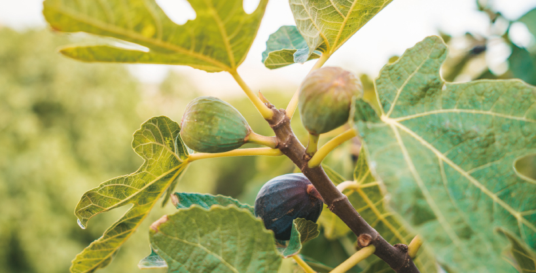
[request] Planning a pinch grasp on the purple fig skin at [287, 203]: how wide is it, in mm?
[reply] Maybe 47 mm.
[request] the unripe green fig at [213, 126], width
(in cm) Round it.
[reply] I'd estimate 4 cm.
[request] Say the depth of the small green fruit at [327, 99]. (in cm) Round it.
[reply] 22 cm, roughly.
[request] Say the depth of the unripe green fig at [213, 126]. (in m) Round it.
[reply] The unripe green fig at [213, 126] sits about 0.26 m away.
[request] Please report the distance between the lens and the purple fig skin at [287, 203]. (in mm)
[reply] That's 287 mm.
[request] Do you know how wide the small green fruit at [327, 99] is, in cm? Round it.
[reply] About 4 cm across.
